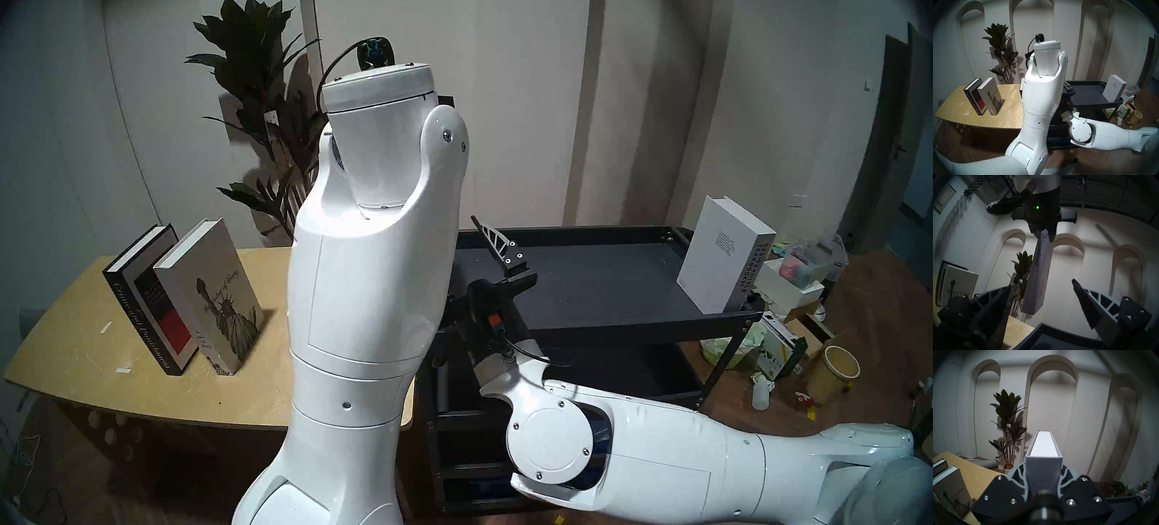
(1) Does the point at (971, 211) appear deeper in the image than the dark book at (1002, 330)?
Solution: Yes.
(2) Could you estimate how far the point at (1055, 305) is from the camera in feet? Round it. Digits only.
Solution: 5
(3) Which object has the greater depth, the point at (1091, 198) or the point at (1088, 265)?
Solution: point at (1091, 198)
(4) Find out if the point at (1065, 323) is farther than 2 feet from the camera
Solution: Yes.
(5) What distance is the point at (1020, 264) from the camera at in feet? Round it. Digits only.
Solution: 5
(6) How much is the distance from the point at (1091, 198) to the dark book at (1002, 330) in feet? Round it. Digits only.
Solution: 15
(7) Give me the range from the camera to the point at (1064, 346). [feet] Round it. Digits only.
Solution: 1
